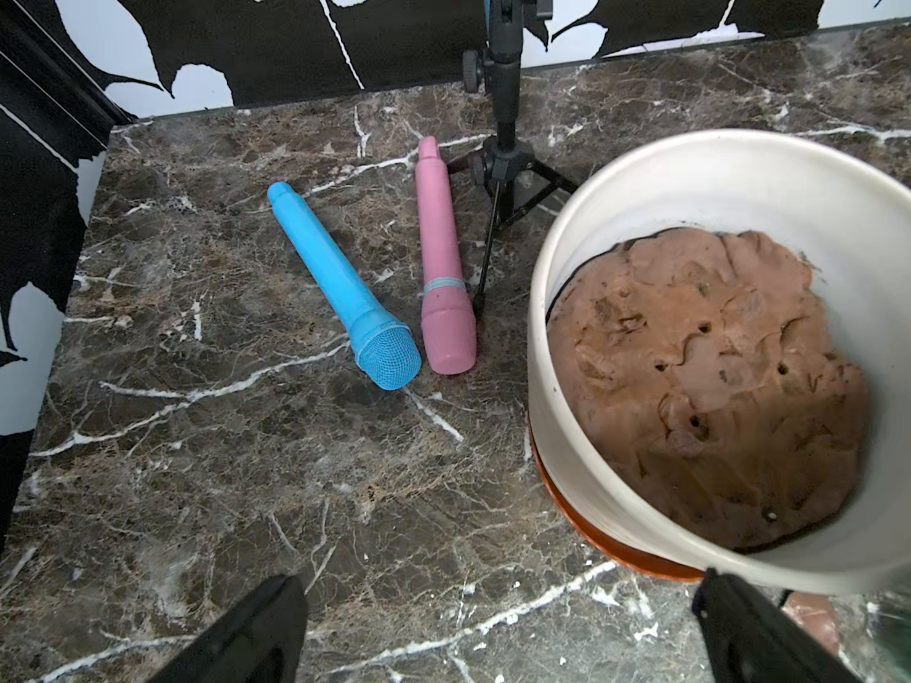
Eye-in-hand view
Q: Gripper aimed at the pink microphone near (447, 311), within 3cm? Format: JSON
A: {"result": false}
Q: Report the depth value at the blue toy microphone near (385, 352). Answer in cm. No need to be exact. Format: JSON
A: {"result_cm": 32}
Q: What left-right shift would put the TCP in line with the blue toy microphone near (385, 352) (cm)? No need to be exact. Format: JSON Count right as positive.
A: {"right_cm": -9}
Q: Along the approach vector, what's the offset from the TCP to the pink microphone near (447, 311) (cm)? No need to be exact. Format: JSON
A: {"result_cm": 24}
